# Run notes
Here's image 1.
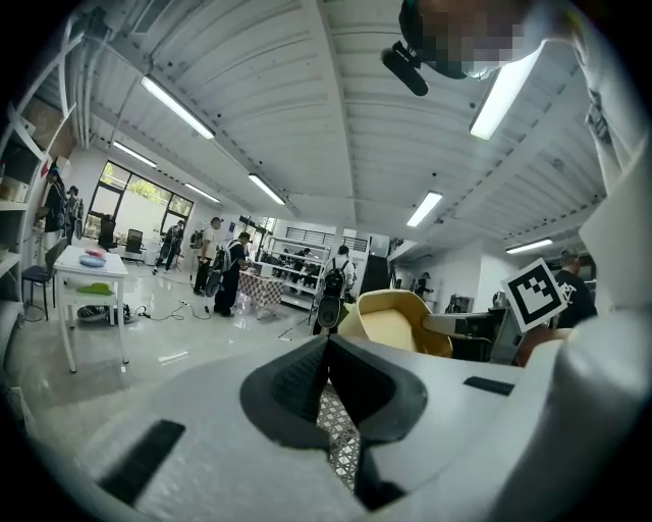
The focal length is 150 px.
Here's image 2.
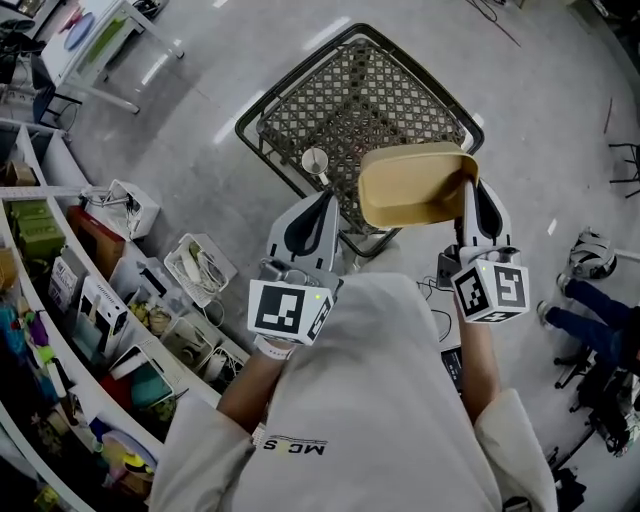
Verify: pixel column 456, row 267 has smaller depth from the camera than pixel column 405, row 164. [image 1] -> Nope
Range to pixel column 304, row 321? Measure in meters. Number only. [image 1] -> 3.21
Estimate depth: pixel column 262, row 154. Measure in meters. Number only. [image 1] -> 2.33
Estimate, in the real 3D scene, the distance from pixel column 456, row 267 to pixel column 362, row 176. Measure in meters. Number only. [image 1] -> 3.81
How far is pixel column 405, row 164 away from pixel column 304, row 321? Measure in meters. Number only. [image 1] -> 3.46
